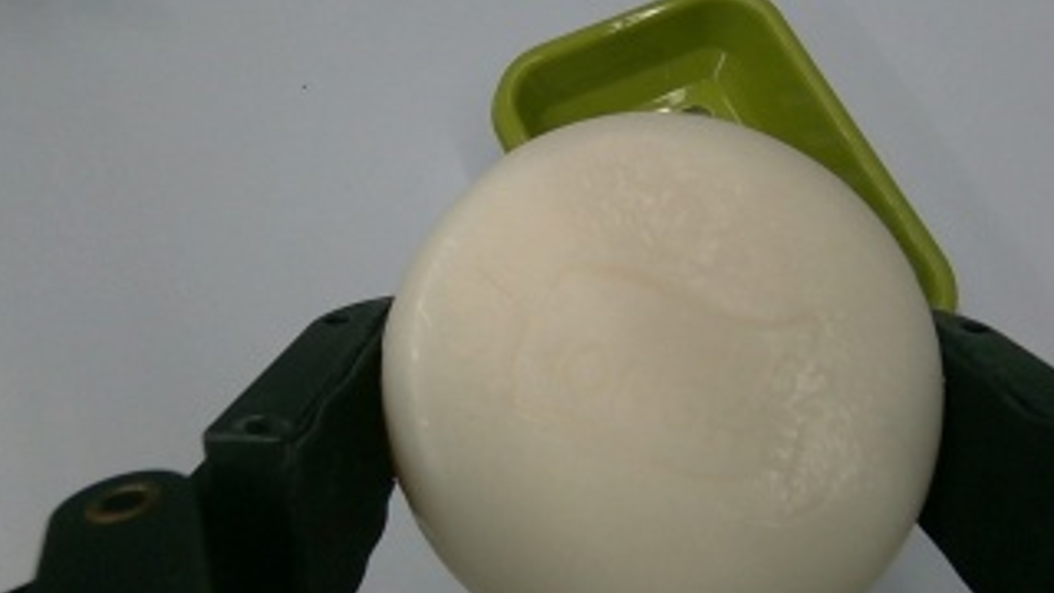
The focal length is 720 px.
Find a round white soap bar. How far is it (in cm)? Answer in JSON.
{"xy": [663, 367], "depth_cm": 7.3}
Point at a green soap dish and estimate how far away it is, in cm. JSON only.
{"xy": [703, 54], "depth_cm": 23.6}
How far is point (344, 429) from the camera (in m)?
0.074
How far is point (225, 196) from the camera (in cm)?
24.4
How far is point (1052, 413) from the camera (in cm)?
6.9
